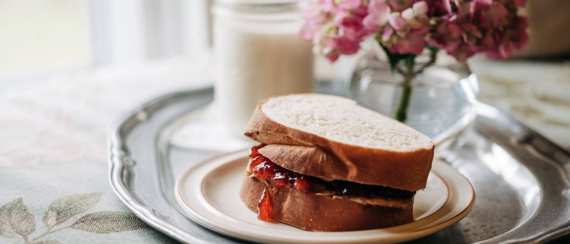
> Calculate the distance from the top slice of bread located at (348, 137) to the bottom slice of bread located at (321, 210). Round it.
approximately 0.04 m
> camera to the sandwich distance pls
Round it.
approximately 0.45 m
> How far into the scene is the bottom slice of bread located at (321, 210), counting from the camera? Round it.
approximately 0.46 m
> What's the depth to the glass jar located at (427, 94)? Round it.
approximately 0.60 m
